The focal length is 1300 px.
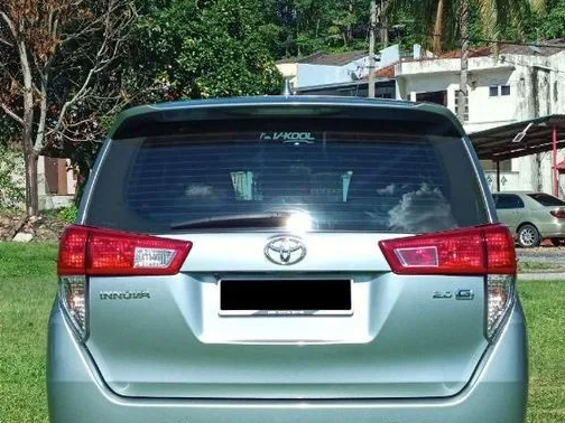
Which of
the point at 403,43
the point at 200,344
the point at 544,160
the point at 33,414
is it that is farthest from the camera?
the point at 403,43

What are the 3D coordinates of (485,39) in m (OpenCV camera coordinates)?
(5.86, -4.95, 37.42)

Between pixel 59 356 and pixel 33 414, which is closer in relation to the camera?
pixel 59 356

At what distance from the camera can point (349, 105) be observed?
496 centimetres

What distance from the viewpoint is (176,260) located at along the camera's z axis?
4.63 metres

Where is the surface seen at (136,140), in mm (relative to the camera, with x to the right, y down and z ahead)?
(-567, -276, 5036)

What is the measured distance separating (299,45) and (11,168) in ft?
113

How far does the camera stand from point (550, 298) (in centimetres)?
1630

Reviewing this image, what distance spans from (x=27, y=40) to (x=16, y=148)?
20.6ft

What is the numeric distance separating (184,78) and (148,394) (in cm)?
3225

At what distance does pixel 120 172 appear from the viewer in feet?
16.2

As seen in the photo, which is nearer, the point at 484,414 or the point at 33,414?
the point at 484,414

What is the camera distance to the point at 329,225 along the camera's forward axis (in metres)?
4.67

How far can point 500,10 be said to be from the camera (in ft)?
124

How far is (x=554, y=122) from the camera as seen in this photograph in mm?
36117

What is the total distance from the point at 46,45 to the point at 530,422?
26.6m

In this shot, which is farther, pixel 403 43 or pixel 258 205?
pixel 403 43

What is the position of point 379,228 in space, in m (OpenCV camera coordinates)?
(0.35, 0.06, 4.68)

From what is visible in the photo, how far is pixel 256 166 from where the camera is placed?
4.86 m

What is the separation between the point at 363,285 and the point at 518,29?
38493 millimetres

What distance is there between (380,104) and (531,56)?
45.8 metres

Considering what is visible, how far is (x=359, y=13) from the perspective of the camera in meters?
73.3

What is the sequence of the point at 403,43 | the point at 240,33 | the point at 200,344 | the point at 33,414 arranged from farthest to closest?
the point at 403,43 → the point at 240,33 → the point at 33,414 → the point at 200,344
